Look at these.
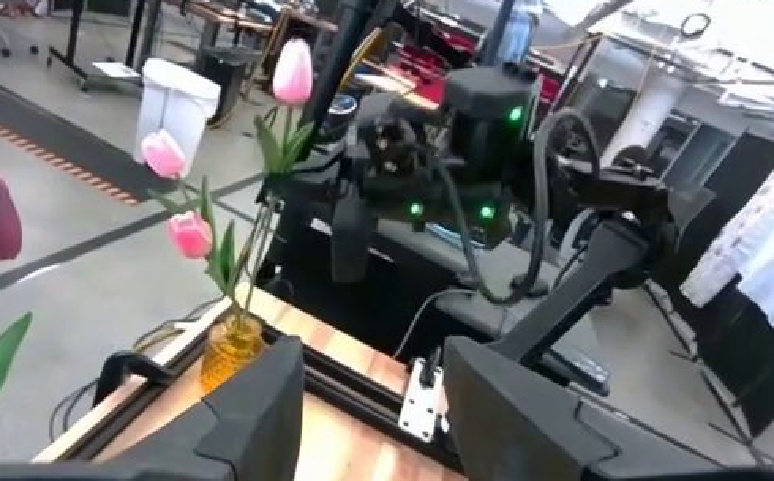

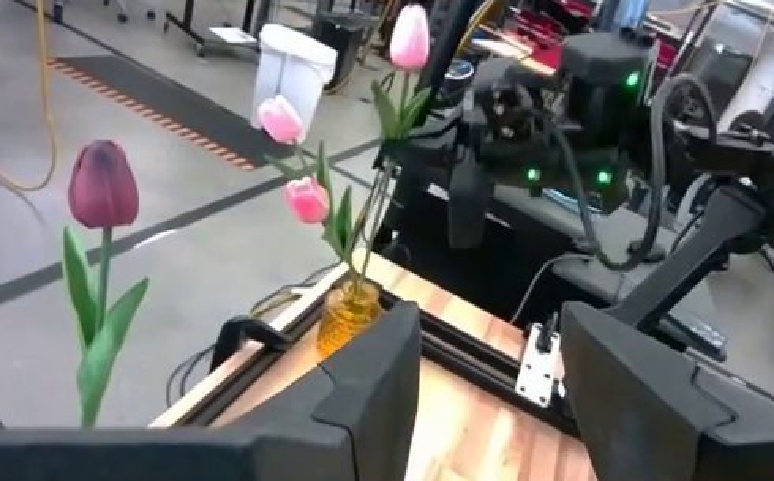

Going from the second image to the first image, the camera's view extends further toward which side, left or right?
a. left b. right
b
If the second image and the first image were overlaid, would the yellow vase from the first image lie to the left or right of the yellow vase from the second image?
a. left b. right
a
